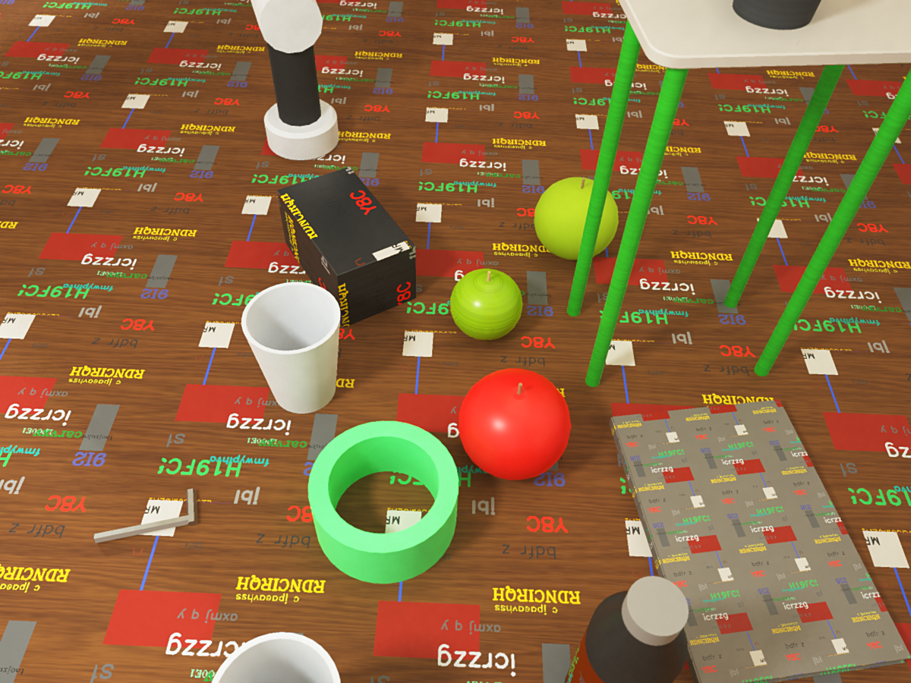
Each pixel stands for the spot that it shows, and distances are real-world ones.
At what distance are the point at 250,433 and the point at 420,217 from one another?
29.3 centimetres

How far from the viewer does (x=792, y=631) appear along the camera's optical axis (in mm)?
510

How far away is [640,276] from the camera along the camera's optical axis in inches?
29.06

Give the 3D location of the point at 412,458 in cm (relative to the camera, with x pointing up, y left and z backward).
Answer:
(-8.6, 3.1, -56.8)

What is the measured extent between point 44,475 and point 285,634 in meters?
0.289

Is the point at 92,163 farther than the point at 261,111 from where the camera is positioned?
No

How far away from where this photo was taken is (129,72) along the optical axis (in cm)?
94.0

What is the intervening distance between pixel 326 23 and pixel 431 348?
22.89 inches

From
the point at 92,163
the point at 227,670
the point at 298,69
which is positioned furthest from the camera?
the point at 92,163

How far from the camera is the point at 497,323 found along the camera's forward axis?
644 mm

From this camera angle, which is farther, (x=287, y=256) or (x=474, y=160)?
(x=474, y=160)

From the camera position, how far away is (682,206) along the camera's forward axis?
809mm

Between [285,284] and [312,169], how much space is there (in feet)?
0.900

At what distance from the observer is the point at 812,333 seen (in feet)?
2.288

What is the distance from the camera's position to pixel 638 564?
548 mm

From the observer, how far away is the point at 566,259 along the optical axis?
29.09 inches

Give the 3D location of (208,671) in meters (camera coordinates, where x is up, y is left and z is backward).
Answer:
(-0.210, 0.157, -0.492)

